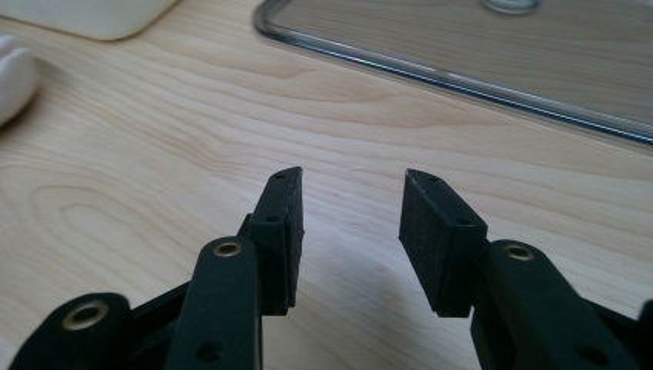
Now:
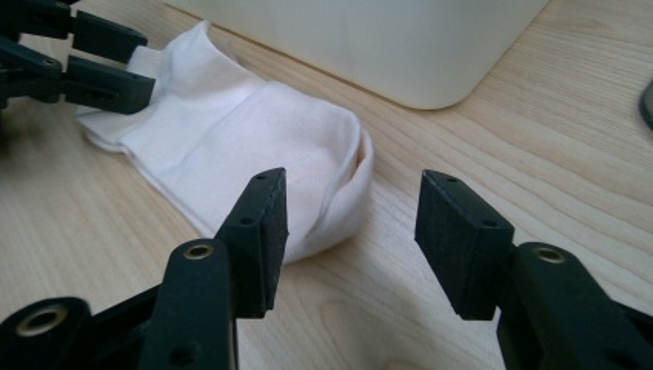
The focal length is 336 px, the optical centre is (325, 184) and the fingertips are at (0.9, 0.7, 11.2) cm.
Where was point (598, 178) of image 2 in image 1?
[218, 61]
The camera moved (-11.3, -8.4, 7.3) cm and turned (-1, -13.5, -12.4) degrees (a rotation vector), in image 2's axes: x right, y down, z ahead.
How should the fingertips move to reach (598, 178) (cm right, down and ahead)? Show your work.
Same point in image 1: (218, 61)
Lens distortion: small
Without the rotation = (218, 61) rotated by (1, 13.5, 12.4) degrees = (328, 48)
Parallax in x = 328 - 598 = -270 px
Pixels from centre = 328 - 325 = 3 px
Depth = (focal length · move right - pixels from centre · move ahead) / parallax = (336 · (-11.3) - 3 · 7.3) / (-270) = (-3796.8 - 21.9) / (-270) = -3818.7 / (-270) = 14.1 cm
Right of the camera ≈ 11.6 cm
Down from the camera ≈ -0.3 cm
From the fingertips = (right, down, depth) - fingertips = (11.6, -0.3, 14.1) - (0.9, 0.7, 11.2) = (10.7, -1.0, 2.9) cm
Would the fingertips close on that exact spot? no
